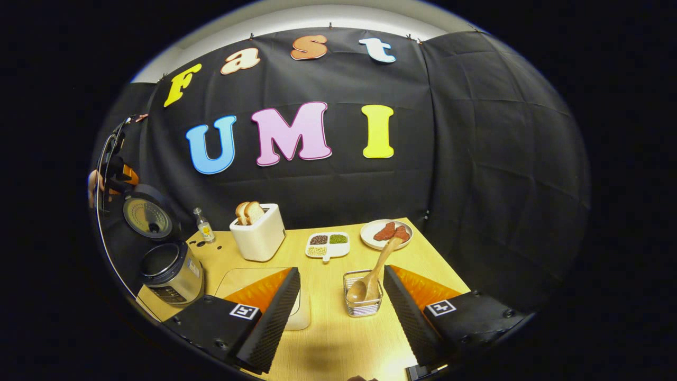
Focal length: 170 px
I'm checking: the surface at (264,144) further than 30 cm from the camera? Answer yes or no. Yes.
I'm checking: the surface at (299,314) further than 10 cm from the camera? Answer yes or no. Yes.
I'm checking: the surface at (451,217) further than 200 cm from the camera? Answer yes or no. No.
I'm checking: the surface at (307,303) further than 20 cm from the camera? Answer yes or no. Yes.
